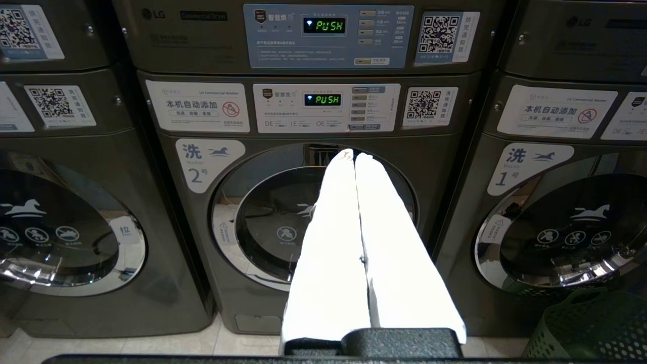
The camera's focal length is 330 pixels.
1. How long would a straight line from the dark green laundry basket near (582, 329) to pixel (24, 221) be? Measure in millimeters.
Roughly 1758 mm in a straight line.
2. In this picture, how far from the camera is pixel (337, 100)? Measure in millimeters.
Around 643 mm.
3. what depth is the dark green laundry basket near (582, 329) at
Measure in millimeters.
Roughly 1172 mm.
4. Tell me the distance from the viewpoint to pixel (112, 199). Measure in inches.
About 31.7 in from the camera.
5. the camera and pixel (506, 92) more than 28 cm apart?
Yes.
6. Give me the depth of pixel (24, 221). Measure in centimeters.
About 84.0 cm from the camera.
